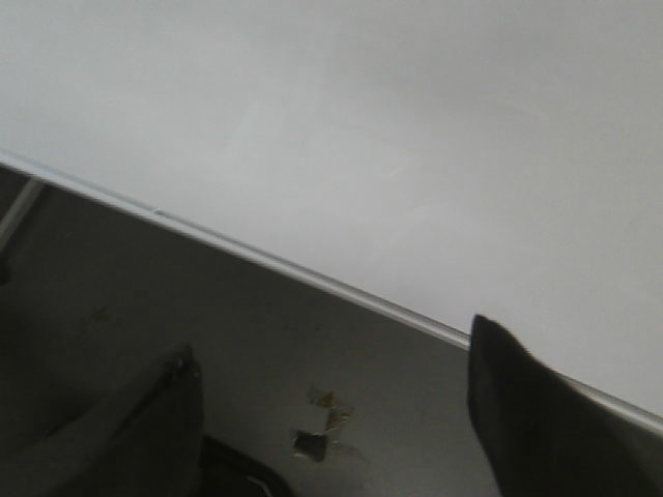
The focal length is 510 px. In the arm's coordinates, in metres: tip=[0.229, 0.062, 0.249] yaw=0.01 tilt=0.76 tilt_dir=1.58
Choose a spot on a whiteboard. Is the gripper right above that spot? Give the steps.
Whiteboard: pixel (364, 123)
Where the gripper would land: (343, 448)
Gap right in the image ≈ 0.020 m
Gap up in the image ≈ 0.188 m
Image right, in the arm's axes = (cos(yaw), sin(yaw)) = (cos(0.01), sin(0.01)) = (1.000, 0.010)
Image up, in the arm's axes = (-sin(yaw), cos(yaw)) = (-0.010, 1.000)
Move = gap right × image right + gap up × image up = 0.020 × (1.000, 0.010) + 0.188 × (-0.010, 1.000) = (0.018, 0.188) m
New position = tip + move = (0.229, 0.062) + (0.018, 0.188) = (0.247, 0.250) m
Distance to move = √(0.018² + 0.188²) = 0.189 m
Lined up (within 0.02 m)? 0.189 ≥ 0.02, so no
